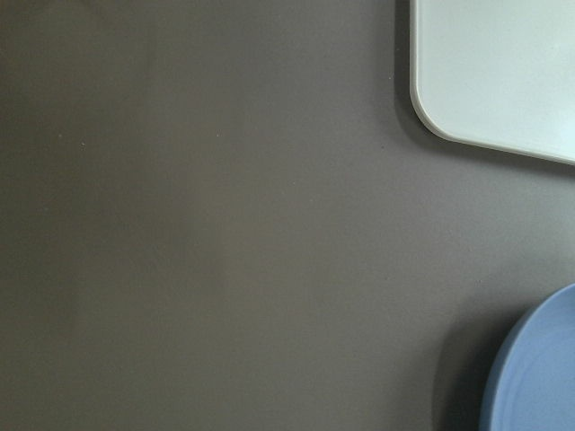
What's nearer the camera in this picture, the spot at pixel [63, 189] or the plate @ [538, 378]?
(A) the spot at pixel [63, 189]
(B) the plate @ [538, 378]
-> (A)
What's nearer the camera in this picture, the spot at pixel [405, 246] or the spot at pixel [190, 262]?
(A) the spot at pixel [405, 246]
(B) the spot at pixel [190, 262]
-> (B)
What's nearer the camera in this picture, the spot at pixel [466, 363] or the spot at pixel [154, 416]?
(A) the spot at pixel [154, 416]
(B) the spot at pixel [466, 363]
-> (A)
